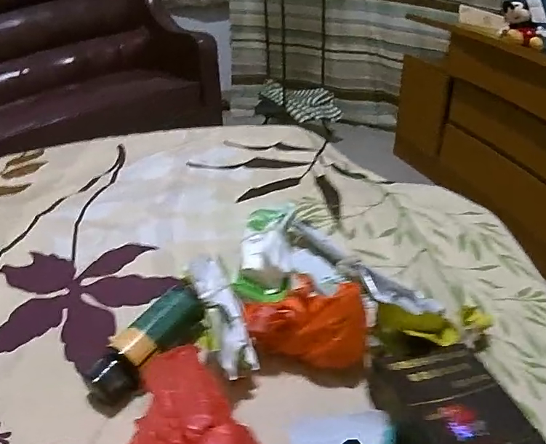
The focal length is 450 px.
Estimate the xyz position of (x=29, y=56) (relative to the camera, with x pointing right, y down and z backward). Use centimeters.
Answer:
(-108.9, -86.8, -181.9)

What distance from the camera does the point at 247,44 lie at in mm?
2290

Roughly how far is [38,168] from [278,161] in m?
0.267

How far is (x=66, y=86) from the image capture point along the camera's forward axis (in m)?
1.849

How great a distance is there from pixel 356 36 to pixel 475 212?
2.005m

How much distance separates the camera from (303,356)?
0.203 meters

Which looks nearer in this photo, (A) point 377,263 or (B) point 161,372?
(B) point 161,372

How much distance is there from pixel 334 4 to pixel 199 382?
2.257 meters

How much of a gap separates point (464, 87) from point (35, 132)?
1571mm

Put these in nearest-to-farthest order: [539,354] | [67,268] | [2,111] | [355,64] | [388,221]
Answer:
1. [539,354]
2. [67,268]
3. [388,221]
4. [2,111]
5. [355,64]

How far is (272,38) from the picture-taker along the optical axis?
214.4 centimetres

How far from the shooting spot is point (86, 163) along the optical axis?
46.1 centimetres

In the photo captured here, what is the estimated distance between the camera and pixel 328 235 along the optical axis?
312 mm

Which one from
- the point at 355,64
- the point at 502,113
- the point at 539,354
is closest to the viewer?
the point at 539,354

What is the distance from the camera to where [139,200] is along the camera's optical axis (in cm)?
35.3

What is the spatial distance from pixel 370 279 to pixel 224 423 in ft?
0.471

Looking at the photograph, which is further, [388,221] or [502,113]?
[502,113]

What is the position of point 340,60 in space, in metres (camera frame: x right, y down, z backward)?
(0.363, -0.837, -2.169)

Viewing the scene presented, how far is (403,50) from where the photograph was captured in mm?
2094

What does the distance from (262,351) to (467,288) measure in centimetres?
14.5

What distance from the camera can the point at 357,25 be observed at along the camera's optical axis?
209.1 centimetres

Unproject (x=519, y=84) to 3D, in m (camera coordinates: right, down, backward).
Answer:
(0.803, -0.493, -1.251)

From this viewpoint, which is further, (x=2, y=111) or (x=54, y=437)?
(x=2, y=111)
